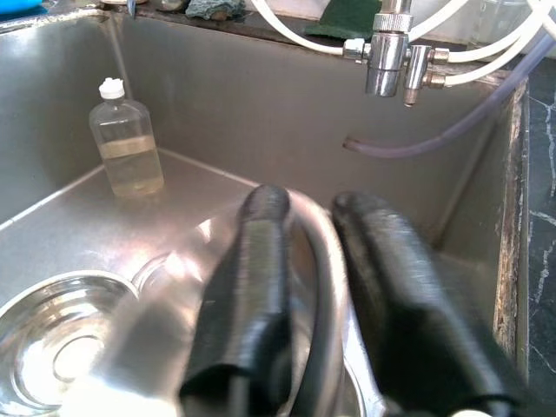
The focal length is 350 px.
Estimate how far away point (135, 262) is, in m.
0.43
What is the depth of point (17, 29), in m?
0.41
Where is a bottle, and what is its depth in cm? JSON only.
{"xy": [120, 121], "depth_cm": 44.4}
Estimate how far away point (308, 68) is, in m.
0.38
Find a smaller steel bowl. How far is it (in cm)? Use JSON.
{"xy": [55, 326], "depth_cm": 34.6}
